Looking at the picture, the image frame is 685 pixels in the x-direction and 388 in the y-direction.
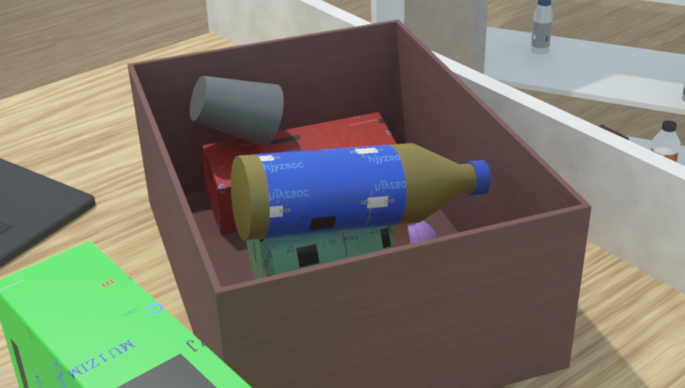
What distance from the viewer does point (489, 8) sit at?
3.113m

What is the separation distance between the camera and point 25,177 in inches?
44.20

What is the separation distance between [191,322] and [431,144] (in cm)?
32.7

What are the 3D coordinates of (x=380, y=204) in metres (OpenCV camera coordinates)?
(0.031, 0.009, 0.798)

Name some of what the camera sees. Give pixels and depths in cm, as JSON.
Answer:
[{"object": "bottle", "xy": [346, 189], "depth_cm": 78.5}]

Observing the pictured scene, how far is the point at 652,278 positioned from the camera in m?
0.957

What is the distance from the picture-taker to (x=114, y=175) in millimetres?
1145

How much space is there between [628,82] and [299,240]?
1462 millimetres

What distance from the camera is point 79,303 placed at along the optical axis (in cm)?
49.3

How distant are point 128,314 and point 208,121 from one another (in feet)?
1.667

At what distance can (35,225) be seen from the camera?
103.9cm

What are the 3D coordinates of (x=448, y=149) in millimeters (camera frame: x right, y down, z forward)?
(109, -46, 1000)

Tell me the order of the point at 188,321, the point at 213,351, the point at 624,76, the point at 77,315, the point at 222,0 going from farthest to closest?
the point at 624,76
the point at 222,0
the point at 188,321
the point at 213,351
the point at 77,315

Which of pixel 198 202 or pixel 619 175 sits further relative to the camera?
pixel 198 202

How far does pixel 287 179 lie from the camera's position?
2.531 ft

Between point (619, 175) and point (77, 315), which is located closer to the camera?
point (77, 315)

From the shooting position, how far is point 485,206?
940mm

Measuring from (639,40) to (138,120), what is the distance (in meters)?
2.206
